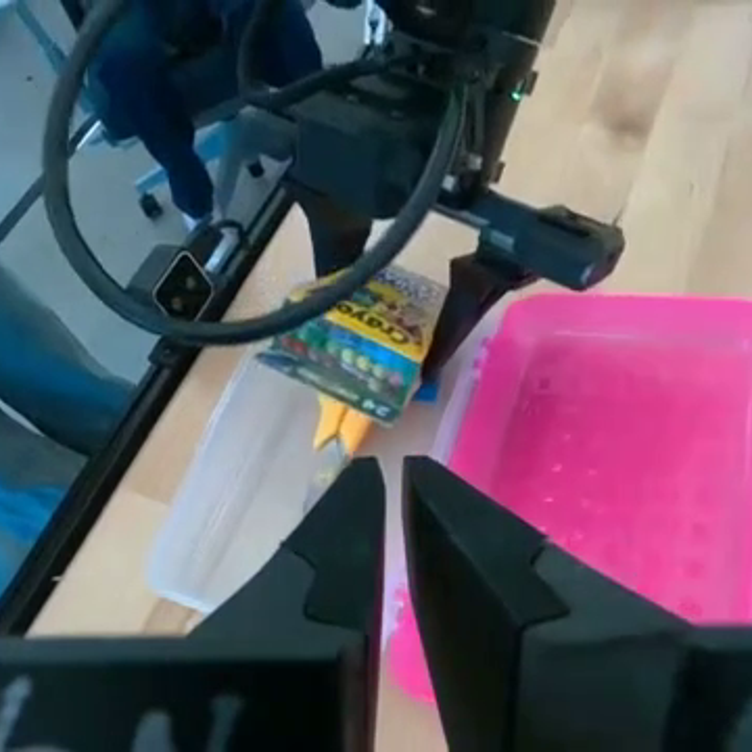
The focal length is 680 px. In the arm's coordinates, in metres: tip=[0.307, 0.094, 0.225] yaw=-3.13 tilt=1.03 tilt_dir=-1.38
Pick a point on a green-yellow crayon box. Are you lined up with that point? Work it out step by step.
Green-yellow crayon box: pixel (358, 351)
Going straight down, the gripper lands at: (513, 732)
Error right in the picture ≈ -0.039 m
Error up in the picture ≈ 0.140 m
Picture right, in the arm's axes = (cos(yaw), sin(yaw)) = (cos(-3.13), sin(-3.13)) = (-1.000, -0.012)
Picture up, in the arm's axes = (-sin(yaw), cos(yaw)) = (0.012, -1.000)
Move = error right × picture right + error up × picture up = -0.039 × (-1.000, -0.012) + 0.140 × (0.012, -1.000) = (0.041, -0.140) m
Target = tip + move = (0.307, 0.094) + (0.041, -0.140) = (0.348, -0.046) m
Length of the move = √(0.041² + (-0.140)²) = 0.146 m
Lined up (within 0.02 m)? 0.146 ≥ 0.02, so no
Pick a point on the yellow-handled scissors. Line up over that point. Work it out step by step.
Yellow-handled scissors: pixel (351, 431)
Going straight down, the gripper lands at: (513, 732)
Error right in the picture ≈ -0.066 m
Error up in the picture ≈ 0.156 m
Picture right, in the arm's axes = (cos(yaw), sin(yaw)) = (cos(-3.13), sin(-3.13)) = (-1.000, -0.012)
Picture up, in the arm's axes = (-sin(yaw), cos(yaw)) = (0.012, -1.000)
Move = error right × picture right + error up × picture up = -0.066 × (-1.000, -0.012) + 0.156 × (0.012, -1.000) = (0.068, -0.155) m
Target = tip + move = (0.307, 0.094) + (0.068, -0.155) = (0.375, -0.061) m
Length of the move = √(0.068² + (-0.155)²) = 0.169 m
Lined up before the move (within 0.02 m)? 0.169 ≥ 0.02, so no
